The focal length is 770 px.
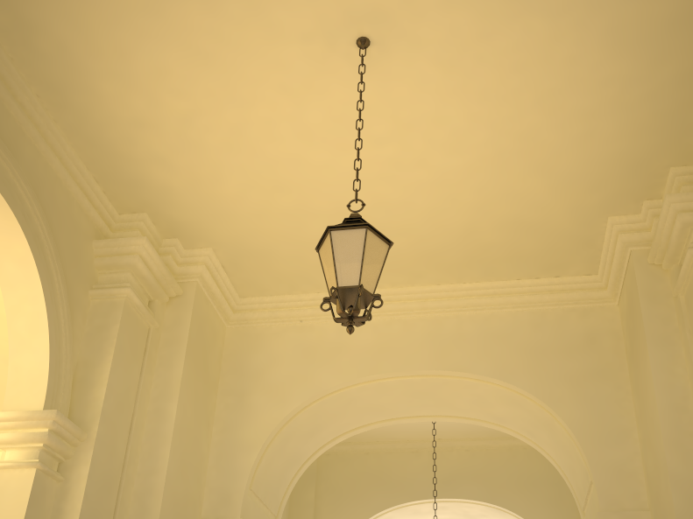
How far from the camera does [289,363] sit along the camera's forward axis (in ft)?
28.4

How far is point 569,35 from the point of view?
5.91 metres

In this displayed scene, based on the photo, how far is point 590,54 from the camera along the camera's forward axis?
19.8 ft

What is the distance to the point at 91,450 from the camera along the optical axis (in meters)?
6.46

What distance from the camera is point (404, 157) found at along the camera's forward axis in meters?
7.03

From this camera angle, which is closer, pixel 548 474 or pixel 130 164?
pixel 130 164

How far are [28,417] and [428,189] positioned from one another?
4054 millimetres

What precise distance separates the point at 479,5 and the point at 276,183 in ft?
8.36

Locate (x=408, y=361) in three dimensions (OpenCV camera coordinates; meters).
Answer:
(0.69, 1.13, 8.39)

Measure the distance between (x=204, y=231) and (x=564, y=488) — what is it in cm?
720

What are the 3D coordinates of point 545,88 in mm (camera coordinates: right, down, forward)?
(1592, -1350, 6329)

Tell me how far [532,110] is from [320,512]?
799 cm

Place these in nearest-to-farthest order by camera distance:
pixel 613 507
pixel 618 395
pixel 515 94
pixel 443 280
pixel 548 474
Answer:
pixel 515 94, pixel 613 507, pixel 618 395, pixel 443 280, pixel 548 474

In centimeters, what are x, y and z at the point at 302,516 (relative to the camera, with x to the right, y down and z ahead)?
(-71, 416, 1204)

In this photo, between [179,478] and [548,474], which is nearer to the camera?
[179,478]

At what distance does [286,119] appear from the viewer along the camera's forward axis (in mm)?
6724

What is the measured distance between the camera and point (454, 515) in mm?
12580

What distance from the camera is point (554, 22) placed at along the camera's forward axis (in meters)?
5.83

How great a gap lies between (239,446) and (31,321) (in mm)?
2681

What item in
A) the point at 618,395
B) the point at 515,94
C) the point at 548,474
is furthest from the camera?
the point at 548,474

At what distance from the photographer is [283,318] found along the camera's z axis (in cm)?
894

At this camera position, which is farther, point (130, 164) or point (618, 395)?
point (618, 395)

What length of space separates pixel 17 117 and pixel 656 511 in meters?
6.48
